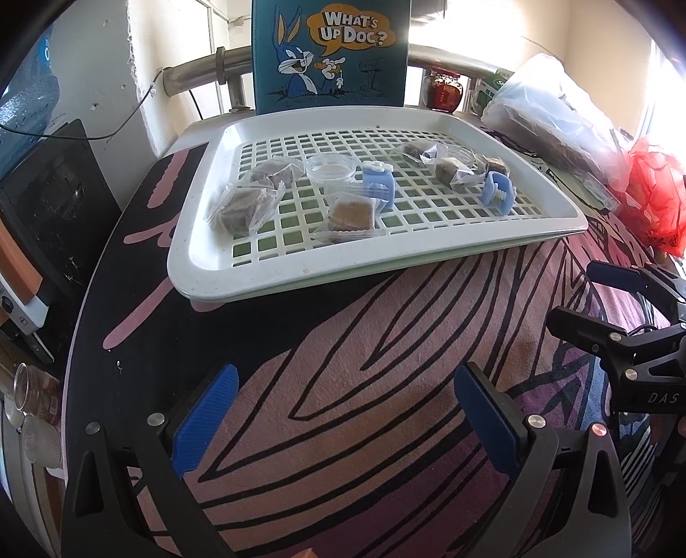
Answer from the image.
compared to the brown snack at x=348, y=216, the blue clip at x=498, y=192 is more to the right in this shot.
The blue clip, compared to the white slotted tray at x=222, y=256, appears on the right side in the image.
